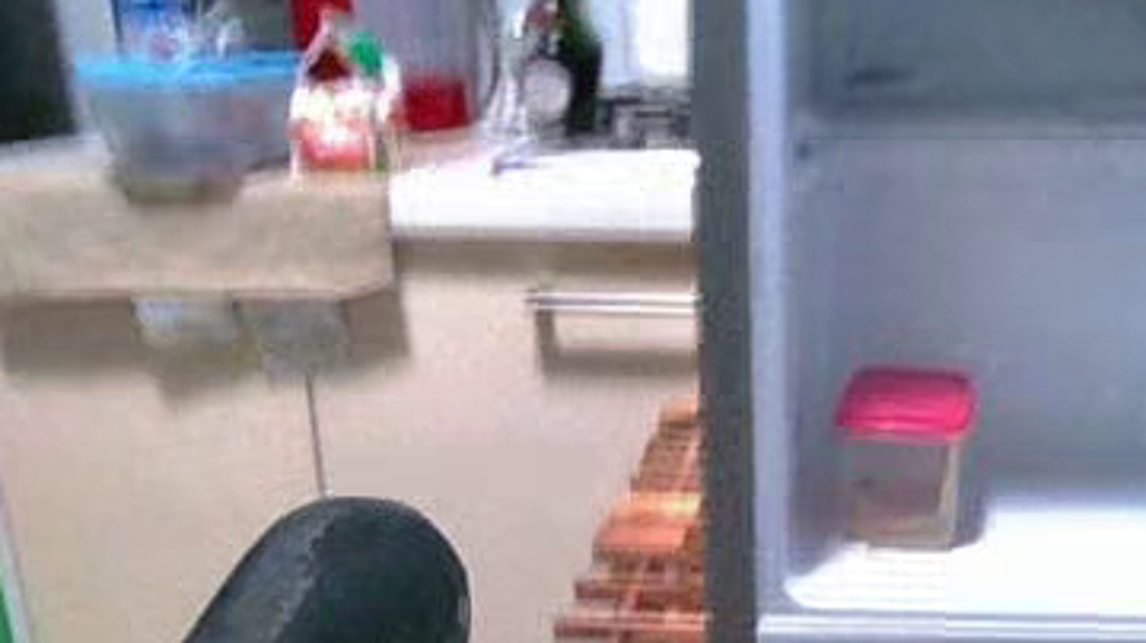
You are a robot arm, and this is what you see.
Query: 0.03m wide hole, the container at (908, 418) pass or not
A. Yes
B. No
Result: B
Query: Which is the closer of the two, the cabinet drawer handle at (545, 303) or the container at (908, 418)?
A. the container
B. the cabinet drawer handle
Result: A
